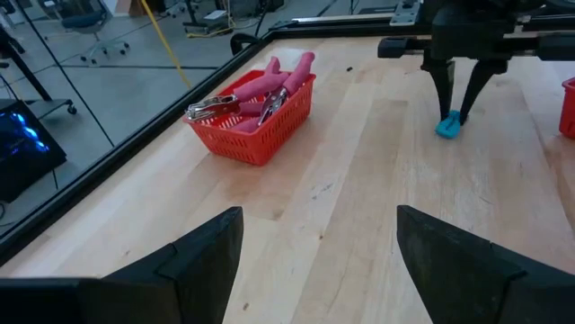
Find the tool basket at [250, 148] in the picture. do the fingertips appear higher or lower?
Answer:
In the picture, the fingertips appear lower than the tool basket at [250, 148].
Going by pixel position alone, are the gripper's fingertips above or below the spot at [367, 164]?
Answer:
The gripper's fingertips appear below the spot at [367, 164] in the picture.
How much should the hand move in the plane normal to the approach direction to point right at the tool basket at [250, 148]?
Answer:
You'd move 5.6 cm left and 3.8 cm down.
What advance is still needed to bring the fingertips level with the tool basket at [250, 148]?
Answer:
21.7 cm more.
